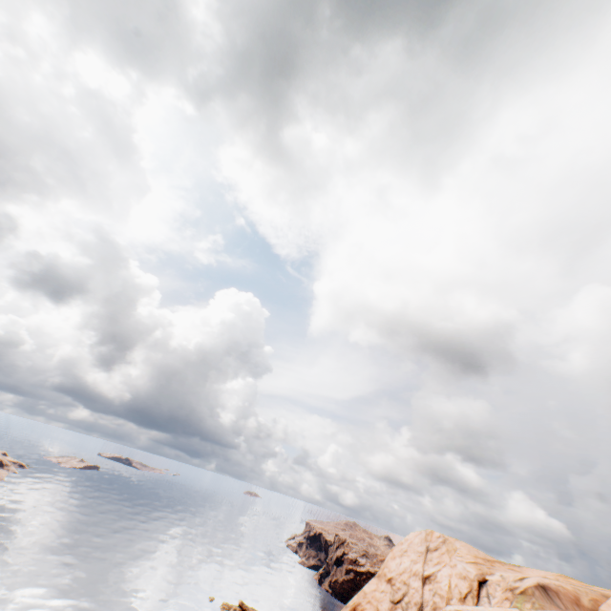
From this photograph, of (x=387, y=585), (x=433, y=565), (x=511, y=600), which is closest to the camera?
(x=511, y=600)

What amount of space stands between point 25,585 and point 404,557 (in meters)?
68.2

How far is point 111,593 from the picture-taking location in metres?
61.3

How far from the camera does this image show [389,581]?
49531 mm

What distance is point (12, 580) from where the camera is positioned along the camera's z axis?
55844mm

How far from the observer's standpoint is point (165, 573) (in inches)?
3036

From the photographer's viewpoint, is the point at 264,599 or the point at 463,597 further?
the point at 264,599

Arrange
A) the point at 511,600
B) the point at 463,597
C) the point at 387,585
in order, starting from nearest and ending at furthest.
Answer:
the point at 511,600
the point at 463,597
the point at 387,585

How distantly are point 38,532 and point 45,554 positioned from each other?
47.4 ft

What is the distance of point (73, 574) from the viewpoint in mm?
64125

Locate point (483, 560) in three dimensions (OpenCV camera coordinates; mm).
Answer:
(23476, 33673, 40281)

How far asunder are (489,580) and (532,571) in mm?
10538

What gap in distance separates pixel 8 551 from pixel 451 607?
9254 cm

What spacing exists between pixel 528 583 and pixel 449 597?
483 inches

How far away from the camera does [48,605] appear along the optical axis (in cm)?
5209

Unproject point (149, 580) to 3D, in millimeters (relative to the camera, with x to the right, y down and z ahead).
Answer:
(-36213, 63898, 70875)

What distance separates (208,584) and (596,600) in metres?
83.8

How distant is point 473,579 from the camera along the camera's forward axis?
36.7 m

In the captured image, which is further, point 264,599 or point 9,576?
point 264,599

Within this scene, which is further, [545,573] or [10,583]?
[10,583]

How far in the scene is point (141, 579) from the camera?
2783 inches

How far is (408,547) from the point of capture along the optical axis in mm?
52156

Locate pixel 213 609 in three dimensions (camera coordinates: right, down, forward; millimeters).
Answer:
(-20129, 66437, 66750)
